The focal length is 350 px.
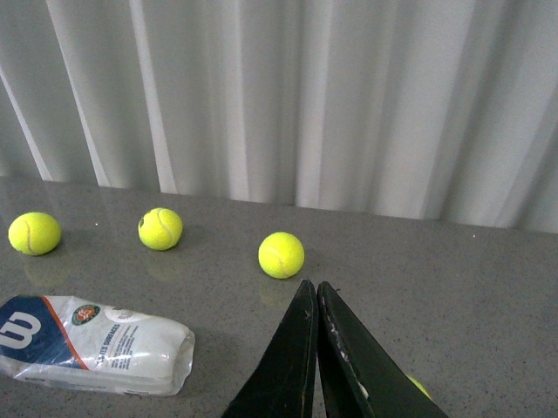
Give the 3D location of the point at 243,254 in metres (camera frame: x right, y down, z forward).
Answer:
(-0.057, 0.067, 0.560)

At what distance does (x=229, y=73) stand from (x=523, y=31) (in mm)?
451

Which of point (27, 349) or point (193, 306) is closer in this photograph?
point (27, 349)

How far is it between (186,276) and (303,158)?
0.305 meters

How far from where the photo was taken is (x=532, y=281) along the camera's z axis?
525 mm

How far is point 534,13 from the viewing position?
0.491 m

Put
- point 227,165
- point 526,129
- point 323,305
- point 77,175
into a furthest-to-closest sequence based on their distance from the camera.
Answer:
point 77,175 → point 227,165 → point 526,129 → point 323,305

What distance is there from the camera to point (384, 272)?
533 mm

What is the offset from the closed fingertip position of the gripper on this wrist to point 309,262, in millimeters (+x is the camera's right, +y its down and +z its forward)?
(40, 55, 446)

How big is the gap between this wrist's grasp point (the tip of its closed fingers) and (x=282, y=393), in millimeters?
42

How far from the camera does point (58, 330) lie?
34.3 centimetres

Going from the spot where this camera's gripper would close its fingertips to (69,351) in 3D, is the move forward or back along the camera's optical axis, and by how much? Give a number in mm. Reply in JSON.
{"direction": "forward", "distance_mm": 231}

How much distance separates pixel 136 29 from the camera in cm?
55.1

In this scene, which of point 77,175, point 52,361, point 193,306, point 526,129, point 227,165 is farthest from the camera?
point 77,175

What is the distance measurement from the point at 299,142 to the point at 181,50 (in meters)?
0.258

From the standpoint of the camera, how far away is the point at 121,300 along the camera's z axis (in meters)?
0.471

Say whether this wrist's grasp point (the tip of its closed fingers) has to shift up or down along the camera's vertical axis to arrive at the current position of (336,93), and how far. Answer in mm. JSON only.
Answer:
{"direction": "up", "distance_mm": 222}

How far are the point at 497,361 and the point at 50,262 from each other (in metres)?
0.630

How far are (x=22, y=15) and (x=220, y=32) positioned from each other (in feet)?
1.121

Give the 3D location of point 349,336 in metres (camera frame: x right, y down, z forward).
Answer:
(0.015, 0.027, 0.075)

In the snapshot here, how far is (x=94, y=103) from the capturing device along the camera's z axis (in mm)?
637

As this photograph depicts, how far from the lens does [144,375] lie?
0.318 meters

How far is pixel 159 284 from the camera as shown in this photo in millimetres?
499

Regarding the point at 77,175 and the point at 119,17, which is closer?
the point at 119,17

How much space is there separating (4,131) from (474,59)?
905mm

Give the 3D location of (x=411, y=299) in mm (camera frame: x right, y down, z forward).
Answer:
(185, 121, 485)

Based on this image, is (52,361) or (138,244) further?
(138,244)
